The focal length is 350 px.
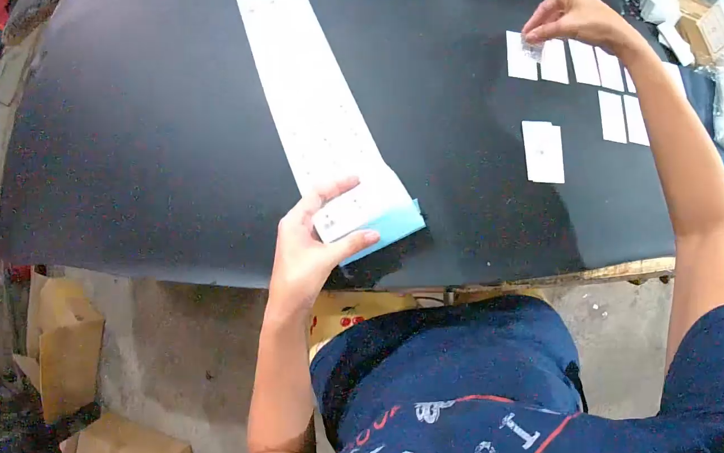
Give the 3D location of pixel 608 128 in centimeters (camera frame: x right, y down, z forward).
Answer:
(31.1, -12.7, 34.5)

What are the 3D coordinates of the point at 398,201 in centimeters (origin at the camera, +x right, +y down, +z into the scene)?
(3.6, -2.5, 34.2)

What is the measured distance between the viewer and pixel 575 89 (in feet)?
1.170

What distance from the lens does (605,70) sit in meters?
0.352

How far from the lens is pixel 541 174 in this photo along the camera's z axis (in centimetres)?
35.0

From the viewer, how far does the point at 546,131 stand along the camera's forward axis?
0.354 meters

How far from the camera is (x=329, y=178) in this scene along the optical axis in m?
0.352

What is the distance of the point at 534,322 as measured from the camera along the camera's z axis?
16.19 inches

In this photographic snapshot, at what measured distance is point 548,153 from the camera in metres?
0.351

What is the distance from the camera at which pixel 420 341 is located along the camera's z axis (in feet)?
1.330

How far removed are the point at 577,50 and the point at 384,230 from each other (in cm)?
36.3

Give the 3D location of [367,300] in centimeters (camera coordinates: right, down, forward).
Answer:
(0.5, 9.7, 45.1)

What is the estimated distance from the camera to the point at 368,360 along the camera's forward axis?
0.409 metres
